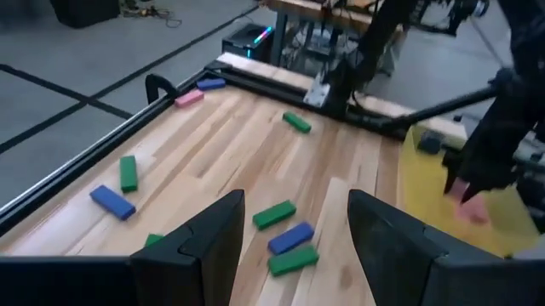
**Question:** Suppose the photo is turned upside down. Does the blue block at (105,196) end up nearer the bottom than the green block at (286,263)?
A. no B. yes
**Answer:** B.

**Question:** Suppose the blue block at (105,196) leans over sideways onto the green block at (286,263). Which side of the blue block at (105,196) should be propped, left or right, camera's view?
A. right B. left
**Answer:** A.

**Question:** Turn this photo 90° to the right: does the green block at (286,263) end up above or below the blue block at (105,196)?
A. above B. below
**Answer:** B.

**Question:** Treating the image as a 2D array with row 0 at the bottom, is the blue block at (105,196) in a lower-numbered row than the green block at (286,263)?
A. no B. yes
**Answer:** A.

